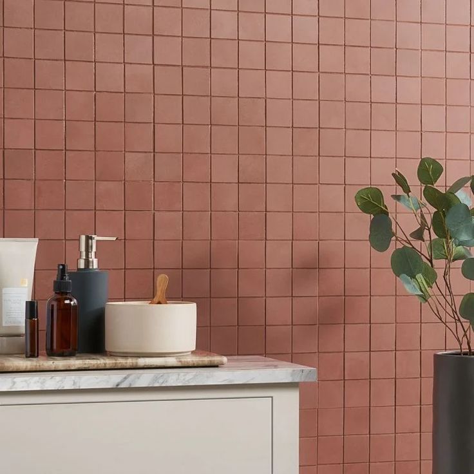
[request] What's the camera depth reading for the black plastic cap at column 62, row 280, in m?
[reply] 1.75m
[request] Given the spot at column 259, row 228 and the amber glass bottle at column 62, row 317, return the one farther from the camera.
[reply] The spot at column 259, row 228
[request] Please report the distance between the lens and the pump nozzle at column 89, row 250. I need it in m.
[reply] 1.83m
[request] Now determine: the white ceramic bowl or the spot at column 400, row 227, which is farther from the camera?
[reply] The spot at column 400, row 227
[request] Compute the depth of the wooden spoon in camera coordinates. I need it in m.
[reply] 1.82m
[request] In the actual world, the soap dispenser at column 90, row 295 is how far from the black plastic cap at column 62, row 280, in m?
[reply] 0.07m
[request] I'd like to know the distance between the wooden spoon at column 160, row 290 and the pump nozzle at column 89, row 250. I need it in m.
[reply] 0.13m
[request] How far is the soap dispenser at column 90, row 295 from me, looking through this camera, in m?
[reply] 1.81m
